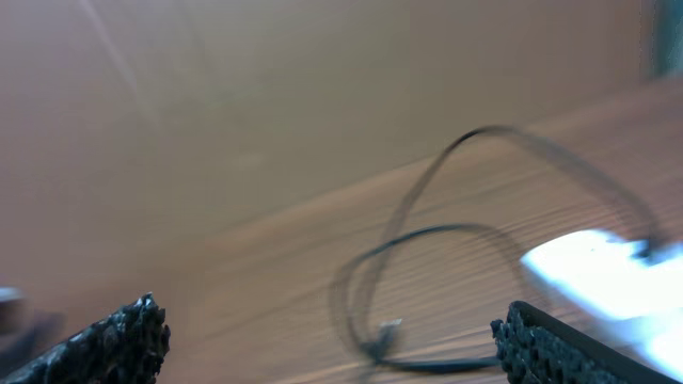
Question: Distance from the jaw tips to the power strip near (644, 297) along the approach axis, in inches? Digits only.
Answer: 3.5

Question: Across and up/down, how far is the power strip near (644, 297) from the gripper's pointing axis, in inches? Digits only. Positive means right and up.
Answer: (7.2, -2.9)

